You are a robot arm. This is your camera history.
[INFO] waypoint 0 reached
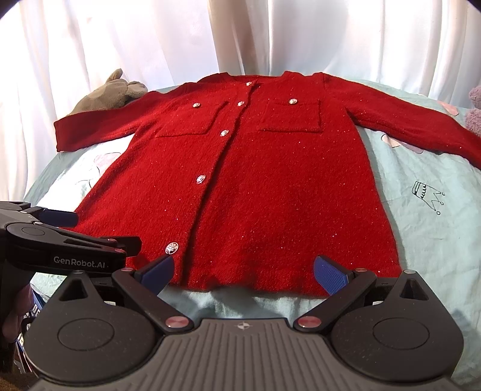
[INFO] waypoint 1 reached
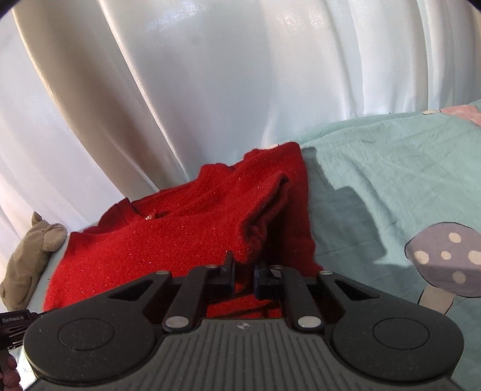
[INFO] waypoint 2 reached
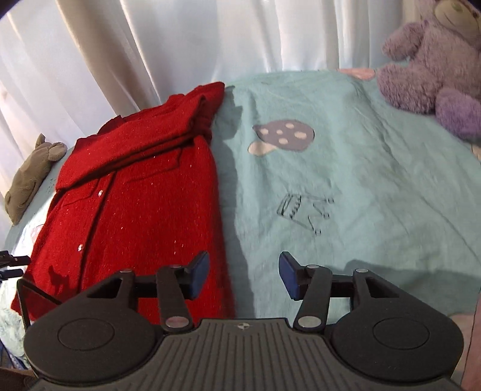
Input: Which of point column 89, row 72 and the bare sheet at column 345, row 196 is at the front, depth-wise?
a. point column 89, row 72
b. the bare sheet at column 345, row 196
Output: b
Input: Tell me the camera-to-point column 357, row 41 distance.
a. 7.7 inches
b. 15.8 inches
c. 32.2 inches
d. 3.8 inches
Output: b
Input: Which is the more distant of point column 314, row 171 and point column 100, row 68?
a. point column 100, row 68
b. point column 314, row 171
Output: a
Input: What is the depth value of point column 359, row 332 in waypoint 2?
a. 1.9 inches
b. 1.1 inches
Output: a
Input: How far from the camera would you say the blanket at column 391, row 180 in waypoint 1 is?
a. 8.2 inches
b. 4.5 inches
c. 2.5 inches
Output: a
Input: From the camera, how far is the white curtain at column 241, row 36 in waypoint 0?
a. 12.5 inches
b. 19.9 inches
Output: b
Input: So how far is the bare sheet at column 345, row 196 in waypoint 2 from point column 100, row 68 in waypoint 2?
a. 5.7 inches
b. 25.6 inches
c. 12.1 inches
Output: b
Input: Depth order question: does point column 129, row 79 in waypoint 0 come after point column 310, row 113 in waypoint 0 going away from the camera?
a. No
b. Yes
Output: b
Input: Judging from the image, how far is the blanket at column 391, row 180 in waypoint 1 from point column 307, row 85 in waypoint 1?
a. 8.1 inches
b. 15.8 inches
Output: a
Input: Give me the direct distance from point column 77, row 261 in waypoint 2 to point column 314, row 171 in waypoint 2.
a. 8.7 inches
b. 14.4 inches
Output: b
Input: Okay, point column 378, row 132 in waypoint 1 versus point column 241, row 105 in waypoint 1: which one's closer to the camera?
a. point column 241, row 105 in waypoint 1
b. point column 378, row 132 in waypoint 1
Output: b
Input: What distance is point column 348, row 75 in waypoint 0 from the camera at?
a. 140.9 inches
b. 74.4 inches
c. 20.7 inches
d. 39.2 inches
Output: c
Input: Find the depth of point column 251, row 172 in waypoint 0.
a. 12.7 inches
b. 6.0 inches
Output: a
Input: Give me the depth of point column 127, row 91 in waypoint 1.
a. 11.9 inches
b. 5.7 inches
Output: a
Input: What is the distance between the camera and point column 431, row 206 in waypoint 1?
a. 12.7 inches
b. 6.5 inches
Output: b
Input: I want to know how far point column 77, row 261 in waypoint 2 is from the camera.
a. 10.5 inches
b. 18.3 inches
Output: a
